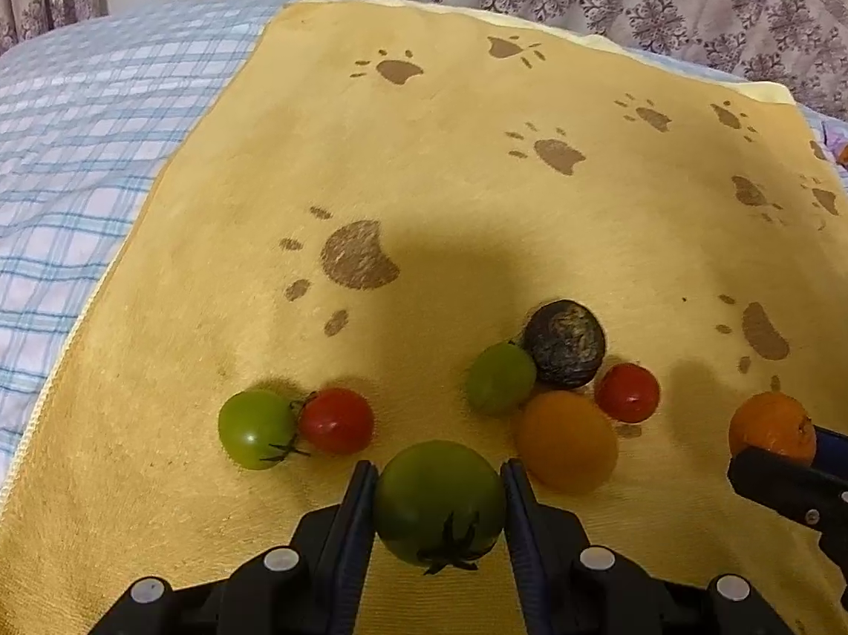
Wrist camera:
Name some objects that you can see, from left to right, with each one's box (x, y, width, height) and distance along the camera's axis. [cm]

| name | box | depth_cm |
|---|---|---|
| red cherry tomato | [299, 387, 75, 68] | 15.9 |
| dark purple round fruit | [523, 300, 83, 89] | 19.4 |
| red cherry tomato | [595, 363, 65, 61] | 18.7 |

